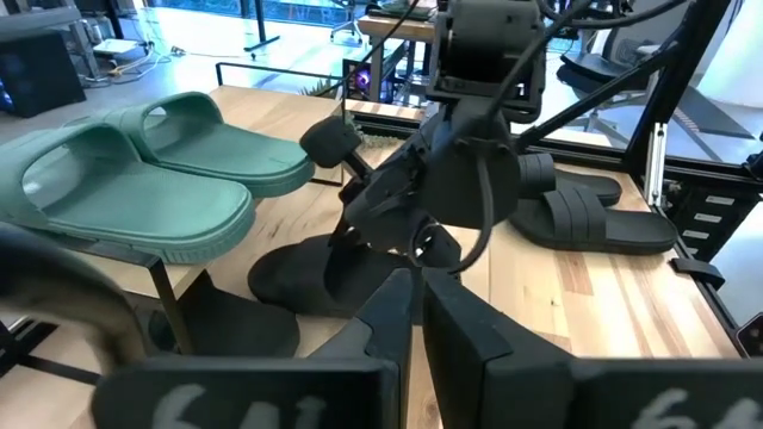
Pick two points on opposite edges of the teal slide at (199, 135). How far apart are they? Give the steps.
Actual size ≈ 17.9 cm
Edge pixels: (118, 109), (313, 172)
Size in the image = sqrt((313 - 118)^2 + (172 - 109)^2) = 205 px
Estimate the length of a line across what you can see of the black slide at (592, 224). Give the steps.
Actual size ≈ 7.9 cm
Edge pixels: (591, 250), (595, 196)
Size in the image = sqrt((595 - 591)^2 + (250 - 196)^2) = 54 px
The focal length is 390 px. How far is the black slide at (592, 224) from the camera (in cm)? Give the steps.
Distance = focal length * actual size / size in the image = 390 * 7.9 / 54 = 57.1 cm
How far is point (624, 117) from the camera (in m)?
2.833
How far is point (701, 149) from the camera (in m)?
2.864
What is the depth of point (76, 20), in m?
3.080
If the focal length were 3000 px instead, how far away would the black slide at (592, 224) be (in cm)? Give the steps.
Distance = focal length * actual size / size in the image = 3000 * 7.9 / 54 = 438.9 cm
